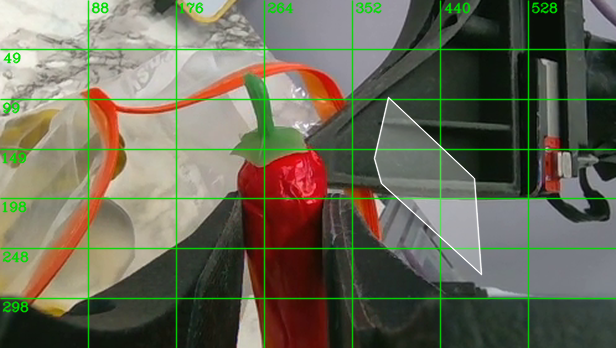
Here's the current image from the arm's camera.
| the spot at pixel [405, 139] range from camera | 18.9 cm |
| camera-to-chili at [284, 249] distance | 14.0 cm |
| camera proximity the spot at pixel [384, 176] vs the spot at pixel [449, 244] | the spot at pixel [384, 176] |
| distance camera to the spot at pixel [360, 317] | 6.9 cm |
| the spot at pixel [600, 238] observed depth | 71.4 cm |
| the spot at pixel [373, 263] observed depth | 9.4 cm |
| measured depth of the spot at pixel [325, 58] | 73.5 cm |
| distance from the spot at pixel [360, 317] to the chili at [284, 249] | 7.3 cm |
